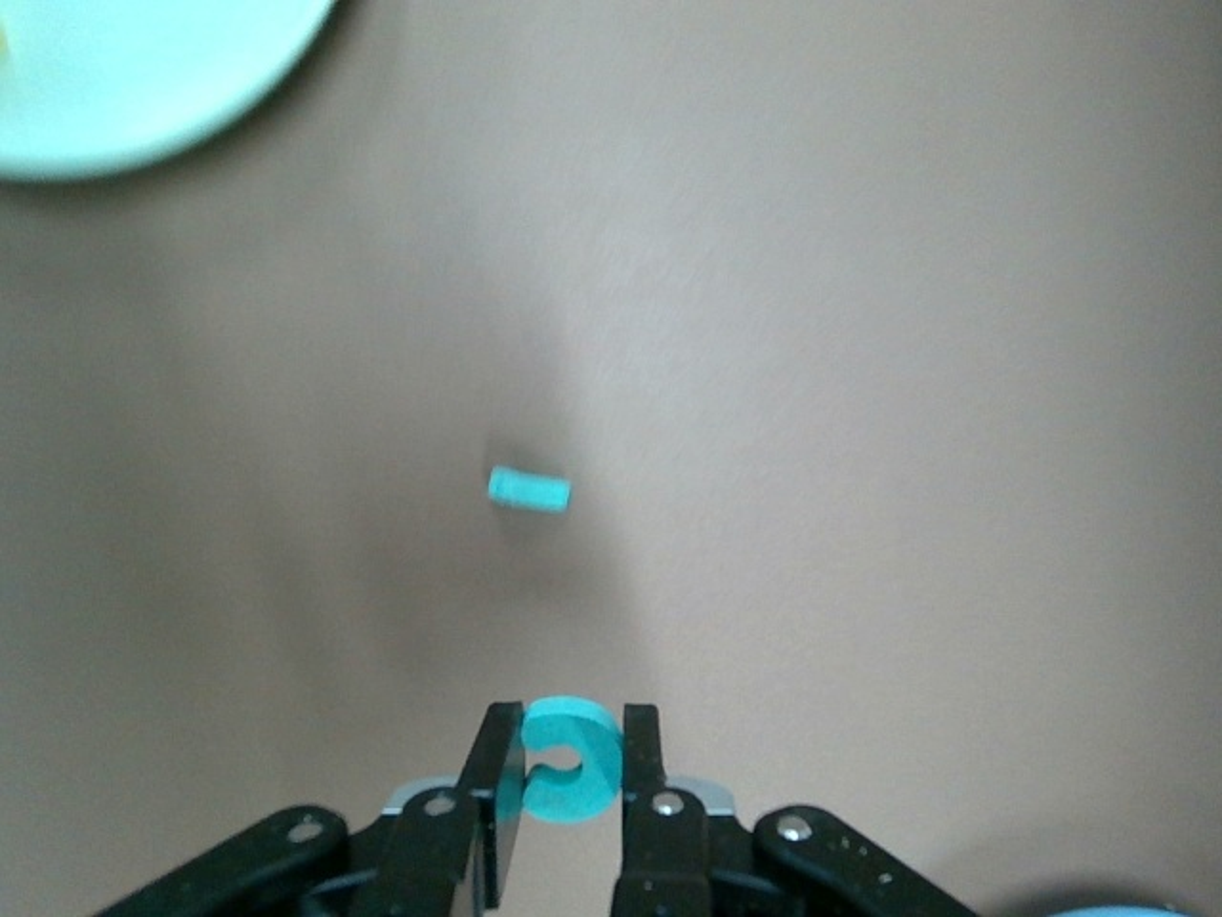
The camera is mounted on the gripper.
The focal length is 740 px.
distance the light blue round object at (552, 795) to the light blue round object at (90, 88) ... 24.1 cm
